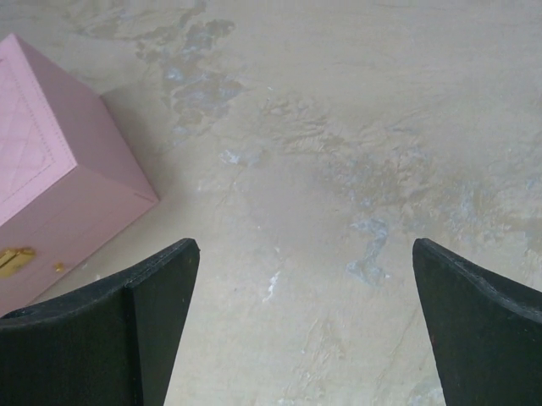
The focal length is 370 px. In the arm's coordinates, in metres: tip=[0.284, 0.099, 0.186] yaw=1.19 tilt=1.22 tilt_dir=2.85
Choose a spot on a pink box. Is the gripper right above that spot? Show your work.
Pink box: pixel (48, 189)
Where the gripper would land: (357, 288)
Offset right in the image ≈ -0.220 m
Offset up in the image ≈ 0.069 m
Image right, in the arm's axes = (cos(yaw), sin(yaw)) = (cos(1.19), sin(1.19)) = (0.372, 0.928)
Image up, in the arm's axes = (-sin(yaw), cos(yaw)) = (-0.928, 0.372)
Move = offset right × image right + offset up × image up = -0.220 × (0.372, 0.928) + 0.069 × (-0.928, 0.372) = (-0.146, -0.178) m
Goal = tip + move = (0.284, 0.099) + (-0.146, -0.178) = (0.138, -0.079) m
Length of the move = √((-0.146)² + (-0.178)²) = 0.230 m
Lined up (within 0.02 m)? 0.230 ≥ 0.02, so no
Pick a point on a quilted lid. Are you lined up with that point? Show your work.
Quilted lid: pixel (6, 151)
Where the gripper would land: (357, 288)
Offset right in the image ≈ -0.268 m
Offset up in the image ≈ 0.105 m
Image right, in the arm's axes = (cos(yaw), sin(yaw)) = (cos(1.19), sin(1.19)) = (0.372, 0.928)
Image up, in the arm's axes = (-sin(yaw), cos(yaw)) = (-0.928, 0.372)
Move = offset right × image right + offset up × image up = -0.268 × (0.372, 0.928) + 0.105 × (-0.928, 0.372) = (-0.197, -0.210) m
Goal = tip + move = (0.284, 0.099) + (-0.197, -0.210) = (0.087, -0.111) m
Length of the move = √((-0.197)² + (-0.210)²) = 0.288 m
Lined up (within 0.02 m)? 0.288 ≥ 0.02, so no
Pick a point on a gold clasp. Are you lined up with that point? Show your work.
Gold clasp: pixel (13, 258)
Where the gripper would land: (357, 288)
Offset right in the image ≈ -0.279 m
Offset up in the image ≈ 0.024 m
Image right, in the arm's axes = (cos(yaw), sin(yaw)) = (cos(1.19), sin(1.19)) = (0.372, 0.928)
Image up, in the arm's axes = (-sin(yaw), cos(yaw)) = (-0.928, 0.372)
Move = offset right × image right + offset up × image up = -0.279 × (0.372, 0.928) + 0.024 × (-0.928, 0.372) = (-0.126, -0.250) m
Goal = tip + move = (0.284, 0.099) + (-0.126, -0.250) = (0.158, -0.151) m
Length of the move = √((-0.126)² + (-0.250)²) = 0.280 m
Lined up (within 0.02 m)? 0.280 ≥ 0.02, so no
